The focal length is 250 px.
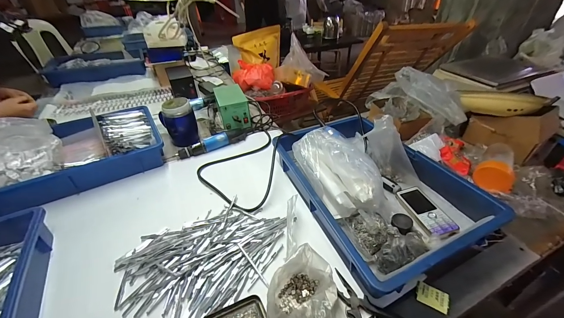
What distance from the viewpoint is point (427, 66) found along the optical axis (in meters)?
1.49

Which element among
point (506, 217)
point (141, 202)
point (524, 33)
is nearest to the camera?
point (506, 217)

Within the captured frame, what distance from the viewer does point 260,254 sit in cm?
47.8

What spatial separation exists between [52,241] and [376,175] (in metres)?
0.67

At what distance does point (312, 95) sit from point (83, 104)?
126.9 cm

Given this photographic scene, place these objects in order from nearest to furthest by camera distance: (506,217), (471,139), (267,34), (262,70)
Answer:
(506,217), (471,139), (262,70), (267,34)

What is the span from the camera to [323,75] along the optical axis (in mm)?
1175

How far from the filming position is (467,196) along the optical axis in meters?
0.49

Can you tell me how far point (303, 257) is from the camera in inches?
16.41

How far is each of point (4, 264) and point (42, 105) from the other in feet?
2.78

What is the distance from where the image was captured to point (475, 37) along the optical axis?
4.680ft

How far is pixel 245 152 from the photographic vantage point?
0.75m

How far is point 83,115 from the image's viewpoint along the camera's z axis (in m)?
1.00

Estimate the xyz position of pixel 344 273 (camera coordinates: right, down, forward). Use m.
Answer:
(0.110, 0.202, 0.447)

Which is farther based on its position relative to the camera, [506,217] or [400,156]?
[400,156]

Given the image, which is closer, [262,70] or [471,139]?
[471,139]

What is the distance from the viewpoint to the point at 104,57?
143.9 cm

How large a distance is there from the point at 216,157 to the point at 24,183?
16.74 inches

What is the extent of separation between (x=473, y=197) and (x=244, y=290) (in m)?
0.45

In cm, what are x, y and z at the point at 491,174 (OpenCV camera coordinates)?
(48.2, 3.6, 58.4)

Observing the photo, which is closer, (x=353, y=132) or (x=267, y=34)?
(x=353, y=132)

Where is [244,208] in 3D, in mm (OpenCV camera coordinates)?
(-84, 110, 573)

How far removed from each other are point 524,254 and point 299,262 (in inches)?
16.69
